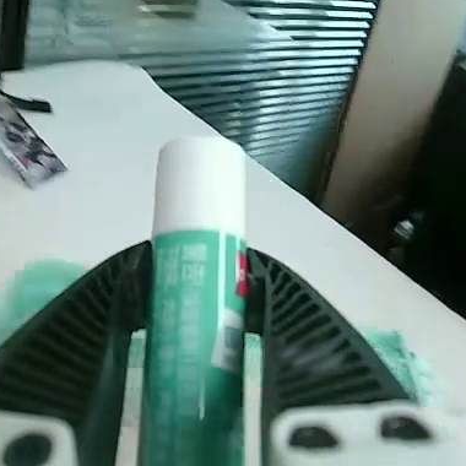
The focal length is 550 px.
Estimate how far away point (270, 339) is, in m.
0.10
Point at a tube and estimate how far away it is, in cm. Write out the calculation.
Location: (198, 282)
Edge pixels: (150, 300), (244, 302)
Apparent size = sqrt((244 - 150)^2 + (302 - 300)^2) = 94 px
True size: about 2.1 cm
Depth = focal length * true size / apparent size = 550 * 2.1 / 94 = 12.3 cm
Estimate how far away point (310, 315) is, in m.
0.11
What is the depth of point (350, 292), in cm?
48.8
